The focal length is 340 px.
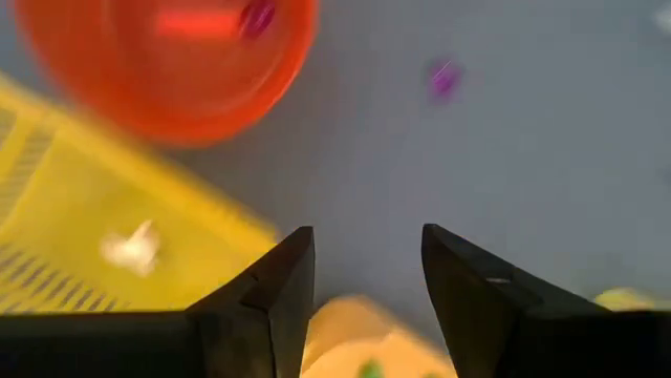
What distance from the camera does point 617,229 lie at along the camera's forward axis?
0.235 metres

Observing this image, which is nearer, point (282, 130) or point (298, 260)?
point (298, 260)

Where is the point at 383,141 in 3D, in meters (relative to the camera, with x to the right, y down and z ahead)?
(0.029, -0.028, 0.203)

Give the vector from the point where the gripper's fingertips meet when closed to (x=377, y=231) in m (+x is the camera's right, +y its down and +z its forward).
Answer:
(0.017, 0.009, 0.108)

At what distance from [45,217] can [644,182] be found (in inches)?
14.78

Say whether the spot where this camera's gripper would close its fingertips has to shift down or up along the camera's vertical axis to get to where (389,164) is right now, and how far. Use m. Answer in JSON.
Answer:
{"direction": "up", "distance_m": 0.033}

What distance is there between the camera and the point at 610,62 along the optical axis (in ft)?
0.675

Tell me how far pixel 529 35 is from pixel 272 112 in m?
0.156

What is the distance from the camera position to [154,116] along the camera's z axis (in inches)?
6.47

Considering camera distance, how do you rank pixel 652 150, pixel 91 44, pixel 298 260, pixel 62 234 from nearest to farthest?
pixel 298 260 → pixel 91 44 → pixel 62 234 → pixel 652 150

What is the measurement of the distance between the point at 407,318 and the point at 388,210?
8.0 cm

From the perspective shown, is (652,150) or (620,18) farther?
(652,150)

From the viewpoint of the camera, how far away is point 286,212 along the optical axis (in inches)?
8.16

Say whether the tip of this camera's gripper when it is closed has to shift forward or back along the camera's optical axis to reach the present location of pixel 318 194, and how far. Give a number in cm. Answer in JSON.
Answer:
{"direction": "forward", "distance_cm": 9.8}

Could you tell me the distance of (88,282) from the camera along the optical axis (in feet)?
0.657

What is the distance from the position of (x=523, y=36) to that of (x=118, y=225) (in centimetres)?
26.0

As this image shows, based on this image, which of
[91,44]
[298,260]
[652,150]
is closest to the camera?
[298,260]

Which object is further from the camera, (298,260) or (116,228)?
(116,228)

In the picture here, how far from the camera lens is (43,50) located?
135 mm

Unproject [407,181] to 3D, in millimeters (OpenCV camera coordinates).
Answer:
(45, -4, 211)

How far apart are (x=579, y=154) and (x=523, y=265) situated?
3.19 inches

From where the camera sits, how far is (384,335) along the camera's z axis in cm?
17.9

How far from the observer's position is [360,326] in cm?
18.7

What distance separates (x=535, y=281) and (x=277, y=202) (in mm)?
156

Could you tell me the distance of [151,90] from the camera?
7.03 inches

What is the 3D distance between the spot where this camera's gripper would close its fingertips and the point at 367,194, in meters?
0.103

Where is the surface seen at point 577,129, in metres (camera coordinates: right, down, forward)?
(0.154, -0.037, 0.214)
